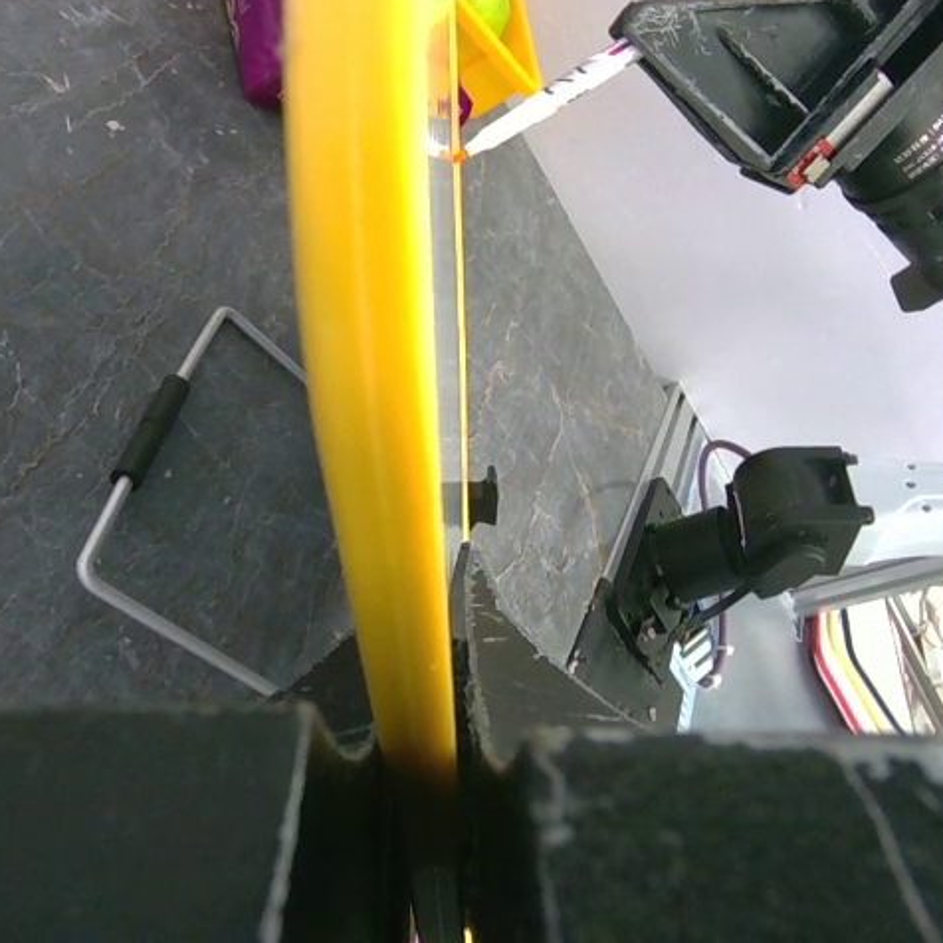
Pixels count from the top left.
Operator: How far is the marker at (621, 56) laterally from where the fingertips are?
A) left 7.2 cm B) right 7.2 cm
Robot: B) right 7.2 cm
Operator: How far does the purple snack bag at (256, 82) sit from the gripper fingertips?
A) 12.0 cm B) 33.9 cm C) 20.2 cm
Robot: B) 33.9 cm
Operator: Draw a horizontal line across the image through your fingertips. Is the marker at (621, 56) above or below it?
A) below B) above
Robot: B) above
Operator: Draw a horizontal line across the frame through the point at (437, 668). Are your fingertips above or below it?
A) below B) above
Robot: B) above
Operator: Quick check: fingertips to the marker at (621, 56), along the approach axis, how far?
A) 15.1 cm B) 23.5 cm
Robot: B) 23.5 cm
